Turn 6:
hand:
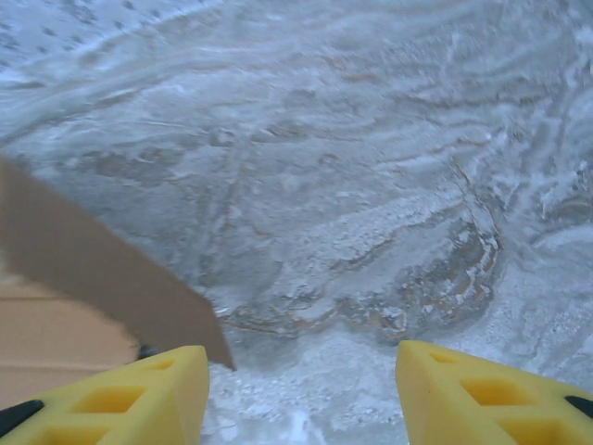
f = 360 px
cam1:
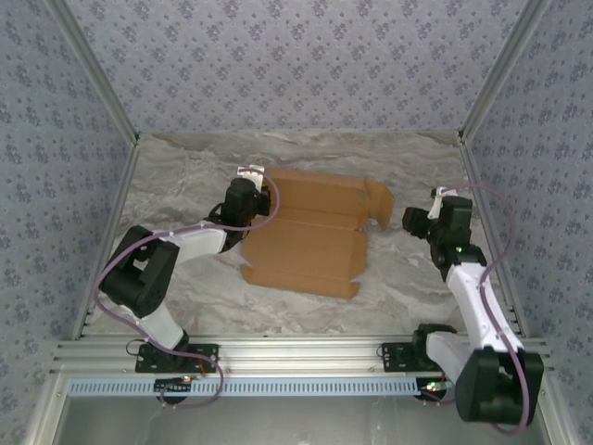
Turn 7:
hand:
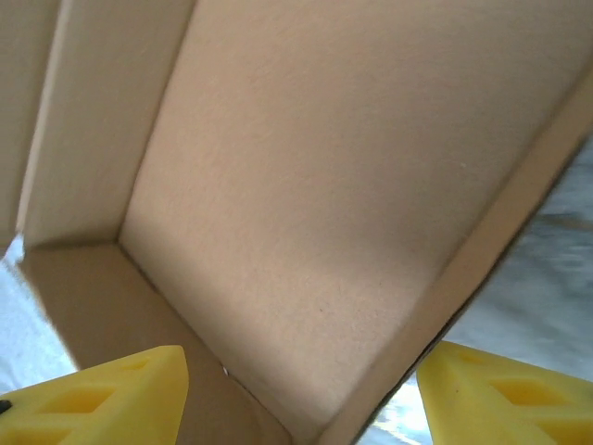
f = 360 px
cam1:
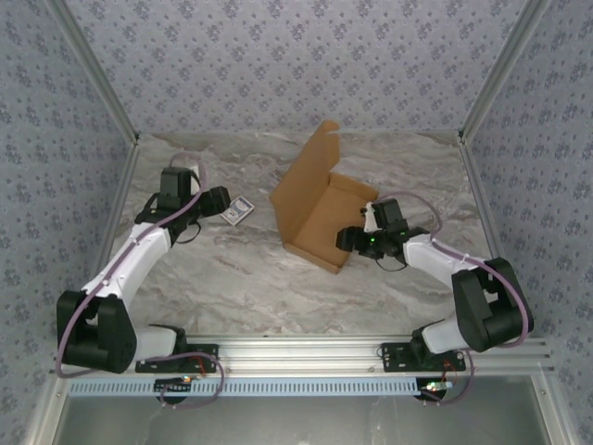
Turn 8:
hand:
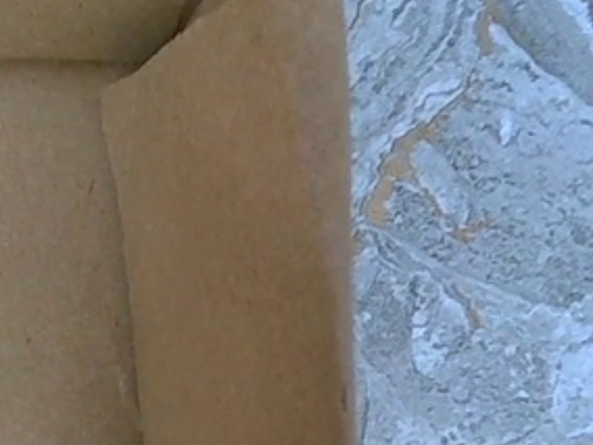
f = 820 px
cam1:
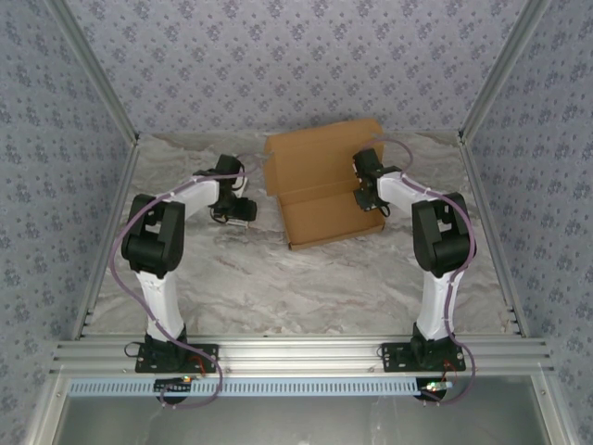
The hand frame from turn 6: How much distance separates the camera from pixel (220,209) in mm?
302
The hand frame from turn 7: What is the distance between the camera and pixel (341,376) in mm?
138
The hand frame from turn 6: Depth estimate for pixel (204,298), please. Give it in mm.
270
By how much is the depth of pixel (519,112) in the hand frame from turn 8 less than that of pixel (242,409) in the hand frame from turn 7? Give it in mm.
21
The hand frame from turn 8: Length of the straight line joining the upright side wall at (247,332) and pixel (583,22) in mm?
93
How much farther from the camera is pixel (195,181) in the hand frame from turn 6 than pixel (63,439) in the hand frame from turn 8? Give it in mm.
213
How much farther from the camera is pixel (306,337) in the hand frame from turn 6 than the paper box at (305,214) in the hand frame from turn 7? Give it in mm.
97
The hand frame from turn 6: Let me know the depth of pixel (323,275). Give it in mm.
257
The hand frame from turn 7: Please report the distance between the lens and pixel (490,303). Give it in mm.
110
